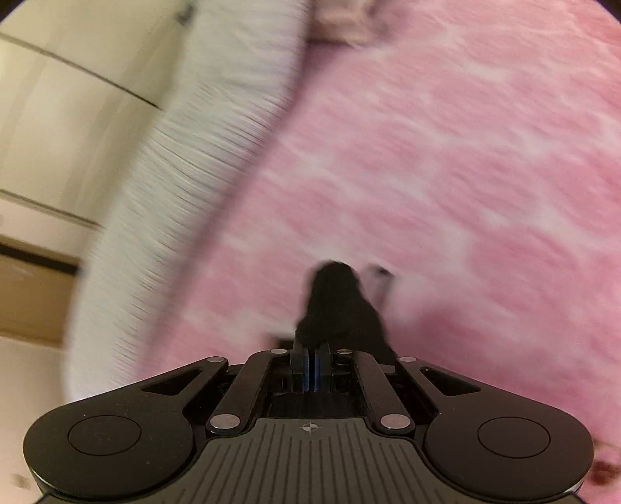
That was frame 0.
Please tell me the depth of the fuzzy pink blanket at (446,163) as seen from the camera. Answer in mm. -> 309
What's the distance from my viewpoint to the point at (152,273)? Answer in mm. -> 502
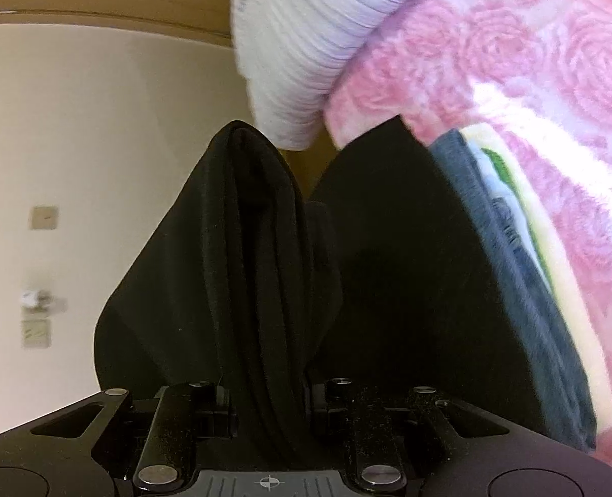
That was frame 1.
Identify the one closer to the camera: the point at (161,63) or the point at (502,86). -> point at (502,86)
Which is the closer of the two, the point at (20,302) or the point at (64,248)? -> point at (20,302)
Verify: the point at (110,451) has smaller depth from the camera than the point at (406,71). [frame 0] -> Yes.
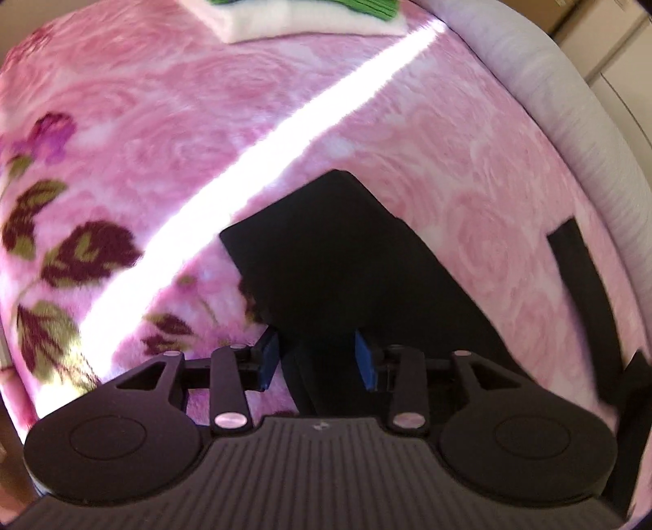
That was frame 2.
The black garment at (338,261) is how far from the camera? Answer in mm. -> 172
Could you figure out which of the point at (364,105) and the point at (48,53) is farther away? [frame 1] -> point at (48,53)
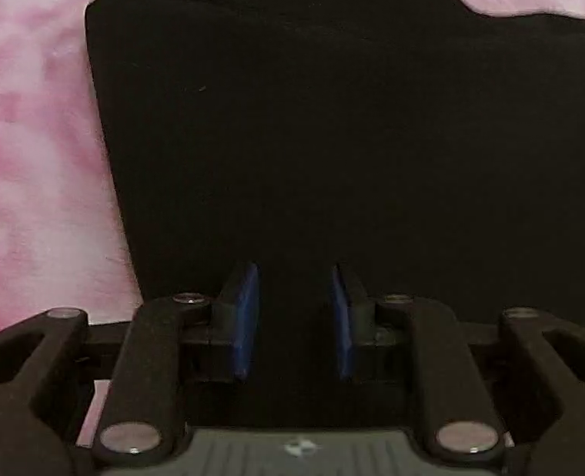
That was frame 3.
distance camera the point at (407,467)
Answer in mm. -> 62
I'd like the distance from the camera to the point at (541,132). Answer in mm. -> 255
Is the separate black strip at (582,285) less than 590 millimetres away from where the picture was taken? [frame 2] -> Yes.
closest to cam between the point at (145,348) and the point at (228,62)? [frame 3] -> point at (145,348)
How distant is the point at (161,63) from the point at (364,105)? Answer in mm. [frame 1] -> 1620
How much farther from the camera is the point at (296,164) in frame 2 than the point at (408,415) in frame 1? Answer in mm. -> 124
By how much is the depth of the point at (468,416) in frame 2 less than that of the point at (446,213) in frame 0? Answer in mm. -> 242
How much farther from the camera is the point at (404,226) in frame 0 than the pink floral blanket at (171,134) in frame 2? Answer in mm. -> 150
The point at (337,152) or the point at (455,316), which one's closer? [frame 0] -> point at (455,316)
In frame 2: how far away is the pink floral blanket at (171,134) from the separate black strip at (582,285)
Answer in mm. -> 477
